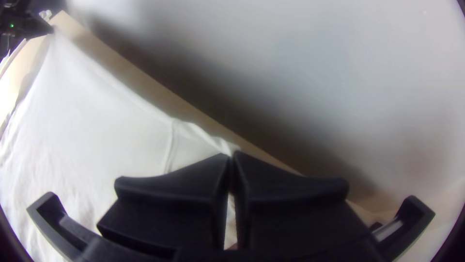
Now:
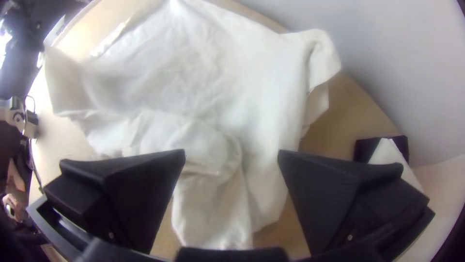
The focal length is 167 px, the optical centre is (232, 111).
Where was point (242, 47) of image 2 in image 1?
[93, 137]
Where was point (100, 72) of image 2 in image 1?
out of view
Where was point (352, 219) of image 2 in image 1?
on the gripper
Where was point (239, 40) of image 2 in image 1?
[92, 124]
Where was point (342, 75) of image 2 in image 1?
hidden
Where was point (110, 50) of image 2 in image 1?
out of view
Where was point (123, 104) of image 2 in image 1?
out of view
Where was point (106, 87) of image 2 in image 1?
out of view
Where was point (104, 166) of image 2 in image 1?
on the gripper
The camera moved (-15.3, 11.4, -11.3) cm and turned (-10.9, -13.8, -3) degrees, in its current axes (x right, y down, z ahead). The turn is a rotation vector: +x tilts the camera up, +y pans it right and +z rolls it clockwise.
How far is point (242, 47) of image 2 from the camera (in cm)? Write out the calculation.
Match in image 1: (93, 137)
Lens distortion: too large to triangulate
Depth ≈ 30.5 cm
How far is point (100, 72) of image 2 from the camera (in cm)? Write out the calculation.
Match in image 1: out of view, so can't triangulate
Depth ≈ 28.2 cm
